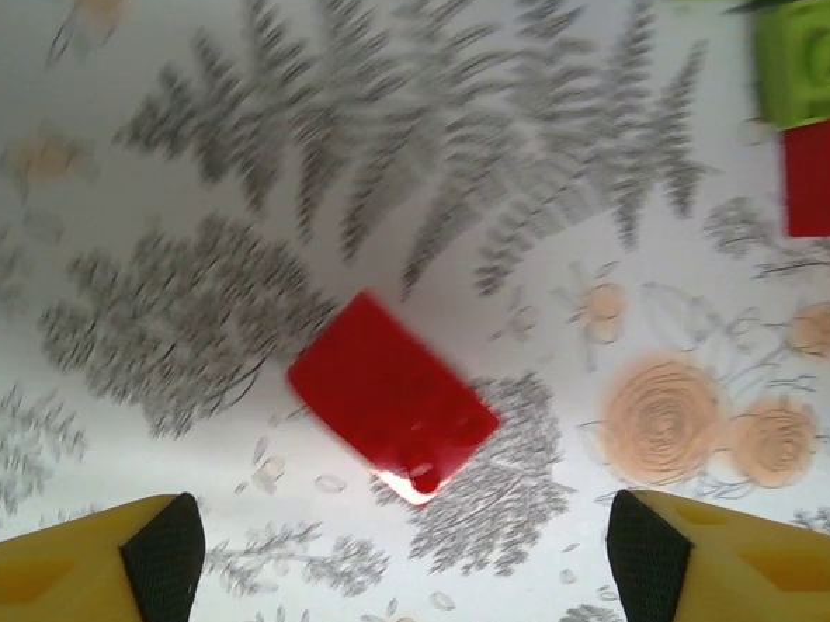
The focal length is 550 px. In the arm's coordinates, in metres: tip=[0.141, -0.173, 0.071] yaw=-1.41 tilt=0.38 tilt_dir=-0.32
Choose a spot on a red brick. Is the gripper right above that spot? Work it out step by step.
Red brick: at (392, 398)
Spot straight below the gripper: (372, 439)
Error right in the picture ≈ 0.006 m
Error up in the picture ≈ 0.010 m
Picture right, in the arm's axes = (cos(yaw), sin(yaw)) = (cos(-1.41), sin(-1.41)) = (0.160, -0.987)
Picture up, in the arm's axes = (-sin(yaw), cos(yaw)) = (0.987, 0.160)
Move = error right * picture right + error up * picture up = 0.006 * (0.160, -0.987) + 0.010 * (0.987, 0.160) = (0.011, -0.004) m
New position = tip + move = (0.141, -0.173) + (0.011, -0.004) = (0.152, -0.177) m
Length of the move = sqrt(0.011^2 + (-0.004)^2) = 0.012 m
Lined up (within 0.02 m)? 0.012 < 0.02, so yes
